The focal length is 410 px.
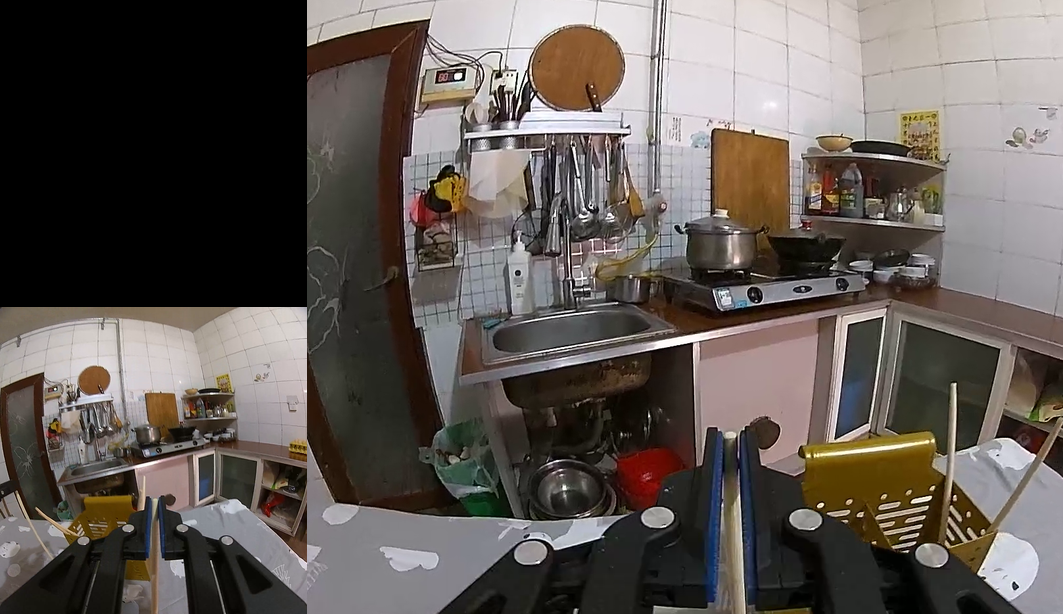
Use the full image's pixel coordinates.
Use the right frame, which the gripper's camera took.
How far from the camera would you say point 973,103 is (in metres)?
1.452

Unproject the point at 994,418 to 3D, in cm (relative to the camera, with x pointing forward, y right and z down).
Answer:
(110.1, 110.1, 38.2)

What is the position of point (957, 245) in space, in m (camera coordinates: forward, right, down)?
(1.686, 1.349, -0.338)

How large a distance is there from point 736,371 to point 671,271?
18.77 inches

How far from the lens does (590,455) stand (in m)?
1.305

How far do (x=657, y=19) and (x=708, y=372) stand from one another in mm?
1431

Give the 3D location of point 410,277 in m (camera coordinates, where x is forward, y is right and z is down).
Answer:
(1.180, -0.962, -0.121)

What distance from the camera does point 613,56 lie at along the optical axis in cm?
134.2

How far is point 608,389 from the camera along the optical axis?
1078 millimetres

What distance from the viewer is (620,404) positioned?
146.5 cm

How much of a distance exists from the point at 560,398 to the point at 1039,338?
1.500m

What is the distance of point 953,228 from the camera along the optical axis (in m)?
1.692

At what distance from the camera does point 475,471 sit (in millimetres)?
1016

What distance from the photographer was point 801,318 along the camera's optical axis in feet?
4.120

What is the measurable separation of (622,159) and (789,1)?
4.473 ft

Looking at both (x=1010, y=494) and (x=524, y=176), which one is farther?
(x=524, y=176)

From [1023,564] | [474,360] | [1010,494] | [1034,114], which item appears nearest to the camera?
[1023,564]

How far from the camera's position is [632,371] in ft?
3.623

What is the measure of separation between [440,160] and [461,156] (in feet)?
0.263

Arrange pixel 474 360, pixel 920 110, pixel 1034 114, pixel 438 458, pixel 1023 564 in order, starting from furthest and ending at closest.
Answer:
pixel 920 110, pixel 1034 114, pixel 438 458, pixel 474 360, pixel 1023 564

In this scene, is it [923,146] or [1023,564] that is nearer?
[1023,564]

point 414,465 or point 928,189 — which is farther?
point 928,189

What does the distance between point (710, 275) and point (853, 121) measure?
1465 mm
